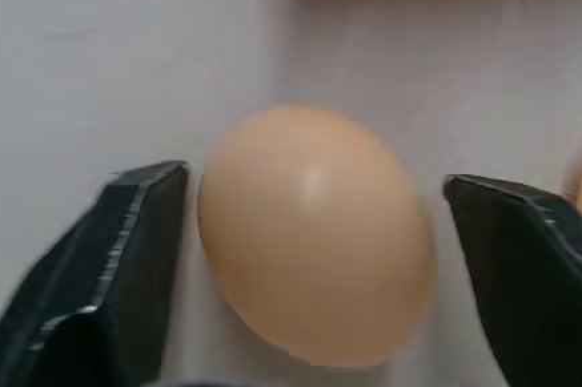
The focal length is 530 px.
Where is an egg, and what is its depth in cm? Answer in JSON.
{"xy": [313, 222], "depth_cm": 8.1}
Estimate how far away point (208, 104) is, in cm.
11.2
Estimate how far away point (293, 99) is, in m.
0.117
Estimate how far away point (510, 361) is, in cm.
8.0
